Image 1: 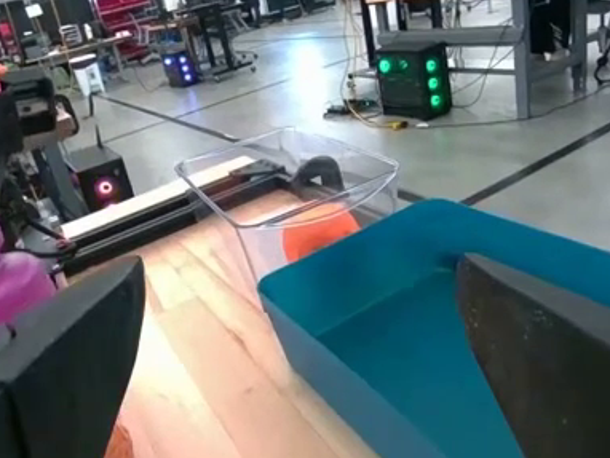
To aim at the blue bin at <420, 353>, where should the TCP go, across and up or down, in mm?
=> right: 106, then down: 187
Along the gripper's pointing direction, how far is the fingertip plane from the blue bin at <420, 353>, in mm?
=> 210
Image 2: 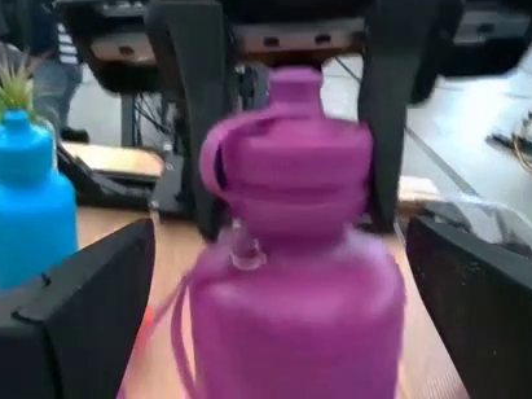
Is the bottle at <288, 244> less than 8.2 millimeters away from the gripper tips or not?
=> No.
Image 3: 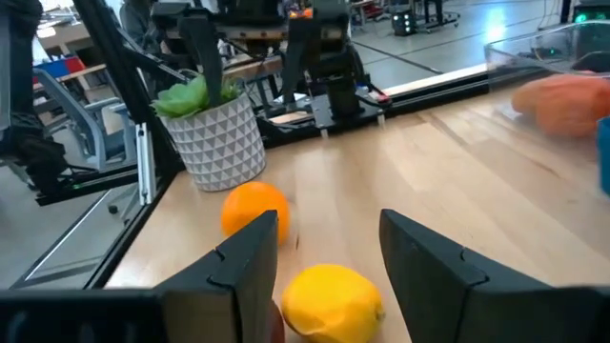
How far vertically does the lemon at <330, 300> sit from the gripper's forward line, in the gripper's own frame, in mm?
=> down: 99
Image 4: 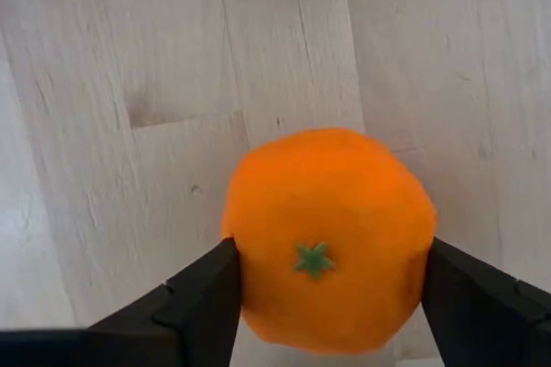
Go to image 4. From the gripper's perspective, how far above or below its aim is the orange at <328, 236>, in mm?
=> up: 12
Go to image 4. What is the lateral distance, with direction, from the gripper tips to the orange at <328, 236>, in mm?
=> left: 3
